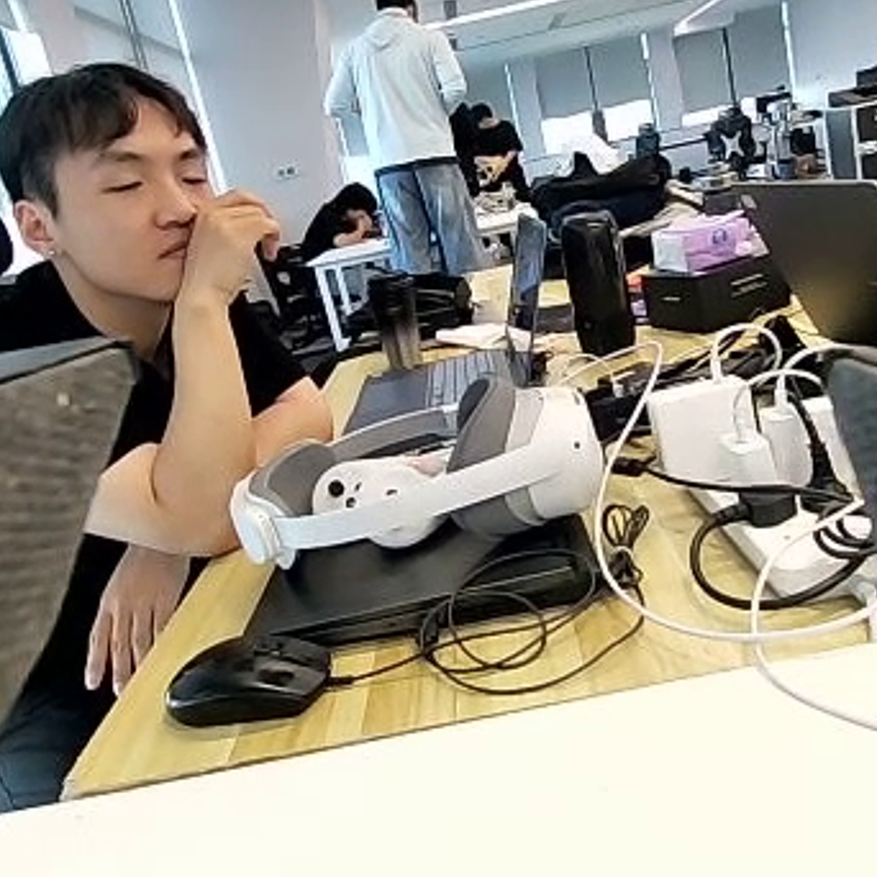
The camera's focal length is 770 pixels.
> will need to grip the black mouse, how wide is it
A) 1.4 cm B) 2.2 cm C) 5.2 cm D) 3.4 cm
C)
